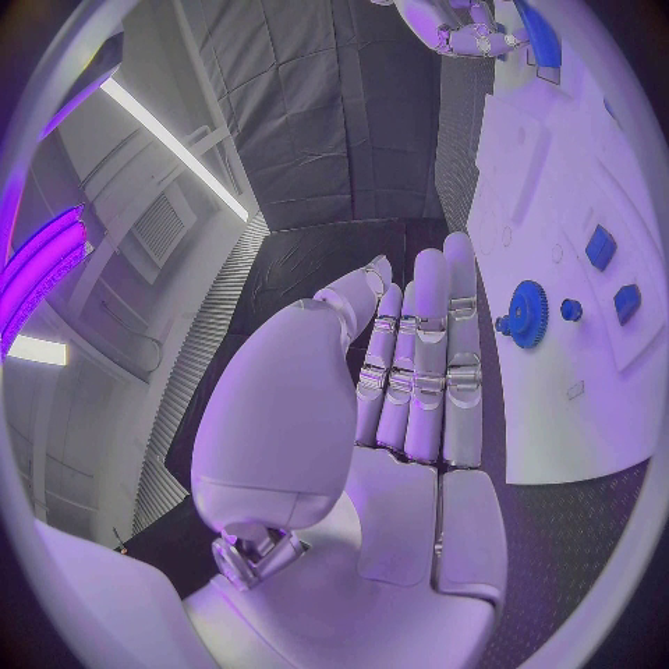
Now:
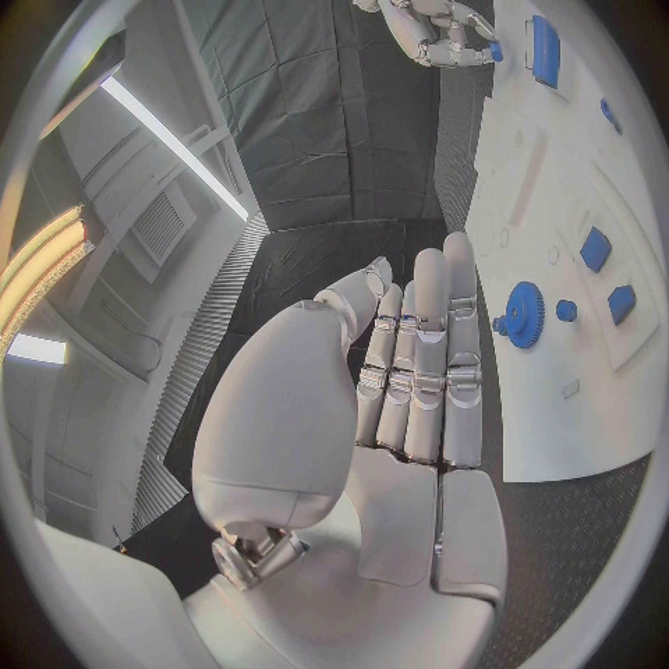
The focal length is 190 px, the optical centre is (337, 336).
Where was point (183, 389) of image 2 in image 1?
[184, 390]
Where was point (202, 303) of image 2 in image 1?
[203, 303]
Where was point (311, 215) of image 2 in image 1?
[311, 215]
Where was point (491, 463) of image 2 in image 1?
[492, 463]
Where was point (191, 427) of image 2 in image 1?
[192, 428]
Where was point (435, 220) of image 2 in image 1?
[436, 220]
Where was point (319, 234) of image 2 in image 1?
[320, 234]
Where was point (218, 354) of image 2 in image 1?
[218, 355]
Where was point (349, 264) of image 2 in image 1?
[349, 264]
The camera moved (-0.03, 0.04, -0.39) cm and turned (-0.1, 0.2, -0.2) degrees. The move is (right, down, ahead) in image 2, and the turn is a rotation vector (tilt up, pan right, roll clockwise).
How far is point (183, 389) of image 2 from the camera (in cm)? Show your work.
Match in image 1: (184, 390)
Lens distortion: too large to triangulate
Depth by eye ≈ 99.0 cm
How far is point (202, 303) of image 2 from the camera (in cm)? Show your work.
Match in image 1: (203, 303)
Lens distortion: too large to triangulate
Depth by eye ≈ 131.0 cm
